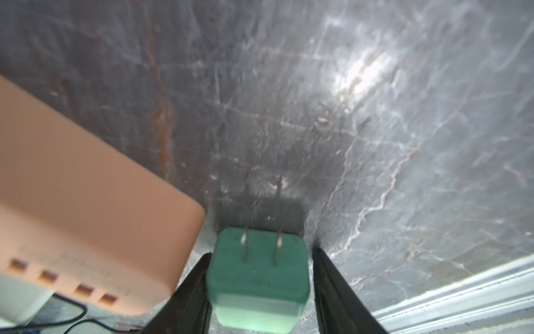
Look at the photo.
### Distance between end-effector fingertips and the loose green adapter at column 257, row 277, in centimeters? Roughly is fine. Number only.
2

